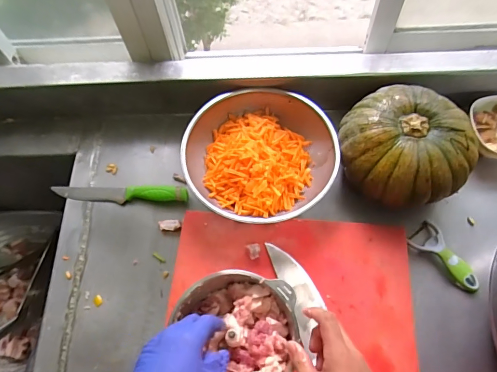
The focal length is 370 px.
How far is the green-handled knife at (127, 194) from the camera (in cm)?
71.6
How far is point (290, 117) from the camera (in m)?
0.653
